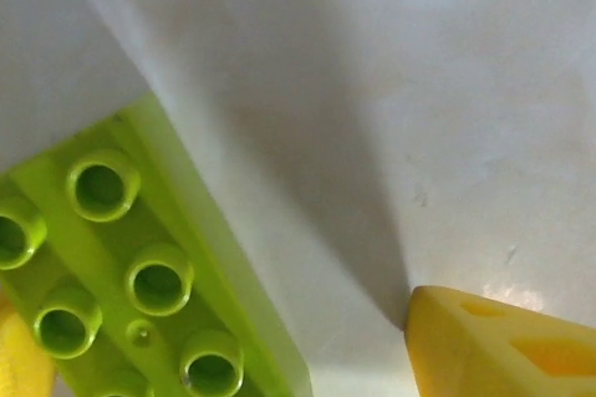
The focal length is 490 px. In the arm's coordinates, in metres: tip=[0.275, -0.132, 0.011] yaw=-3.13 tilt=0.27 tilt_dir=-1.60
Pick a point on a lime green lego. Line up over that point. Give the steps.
Lime green lego: pixel (135, 294)
Where the gripper would land: (236, 308)
Error right in the image ~ -0.016 m
Error up in the image ~ 0.013 m
Image right, in the arm's axes = (cos(yaw), sin(yaw)) = (cos(-3.13), sin(-3.13)) = (-1.000, -0.012)
Image up, in the arm's axes = (-sin(yaw), cos(yaw)) = (0.012, -1.000)
Move = error right * image right + error up * image up = -0.016 * (-1.000, -0.012) + 0.013 * (0.012, -1.000) = (0.016, -0.013) m
Target = tip + move = (0.275, -0.132) + (0.016, -0.013) = (0.291, -0.145) m
Distance to move = sqrt(0.016**2 + (-0.013)**2) = 0.021 m
Already lined up (within 0.02 m)? 0.021 >= 0.02, so no
